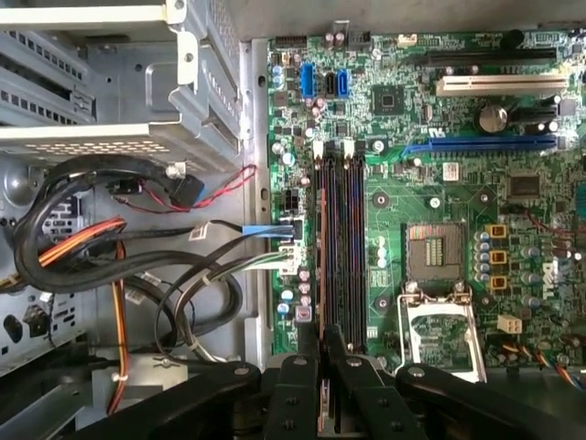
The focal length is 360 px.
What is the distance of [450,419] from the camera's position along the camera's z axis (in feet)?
0.31

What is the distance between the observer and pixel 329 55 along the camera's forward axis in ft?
0.84

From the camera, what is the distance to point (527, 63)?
25.4 centimetres

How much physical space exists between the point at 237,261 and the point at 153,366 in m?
0.08

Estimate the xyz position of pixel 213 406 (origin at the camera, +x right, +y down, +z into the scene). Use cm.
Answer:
(-2.1, 4.7, 9.4)

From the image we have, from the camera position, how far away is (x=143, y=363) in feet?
0.72

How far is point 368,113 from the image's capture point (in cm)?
25.9

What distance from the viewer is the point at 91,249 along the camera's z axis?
26.4 cm

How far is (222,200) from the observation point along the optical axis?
270 millimetres

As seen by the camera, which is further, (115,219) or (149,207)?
(149,207)

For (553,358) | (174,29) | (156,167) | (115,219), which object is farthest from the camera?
(553,358)

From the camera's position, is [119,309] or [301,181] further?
[301,181]

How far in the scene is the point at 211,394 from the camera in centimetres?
9.3

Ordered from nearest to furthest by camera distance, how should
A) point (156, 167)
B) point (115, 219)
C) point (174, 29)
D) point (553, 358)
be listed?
1. point (174, 29)
2. point (156, 167)
3. point (115, 219)
4. point (553, 358)

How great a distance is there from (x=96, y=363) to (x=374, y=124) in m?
0.24

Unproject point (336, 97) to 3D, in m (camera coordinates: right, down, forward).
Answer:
(0.030, -0.089, 0.256)

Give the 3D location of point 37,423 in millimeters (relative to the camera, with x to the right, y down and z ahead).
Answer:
(-142, 111, 198)

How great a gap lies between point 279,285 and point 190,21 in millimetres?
176

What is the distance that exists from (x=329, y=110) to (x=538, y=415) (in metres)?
0.22

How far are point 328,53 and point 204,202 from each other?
0.14 metres

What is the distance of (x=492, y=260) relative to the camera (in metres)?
0.25

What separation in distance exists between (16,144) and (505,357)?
0.32 meters

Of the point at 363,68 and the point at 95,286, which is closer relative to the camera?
the point at 95,286
